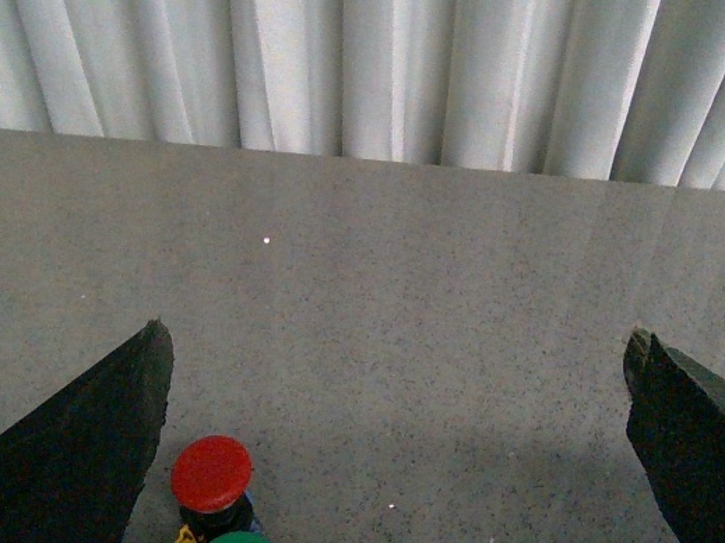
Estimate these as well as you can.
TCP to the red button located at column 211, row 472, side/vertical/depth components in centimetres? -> left by 7.0 centimeters; down by 16.1 centimeters; forward by 9.0 centimeters
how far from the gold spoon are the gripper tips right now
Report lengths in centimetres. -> I can't find the gold spoon in this picture.
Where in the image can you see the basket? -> I can't tell, because I don't see any basket.
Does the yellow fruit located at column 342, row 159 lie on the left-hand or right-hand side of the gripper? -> No yellow fruit in view, so I can't say.
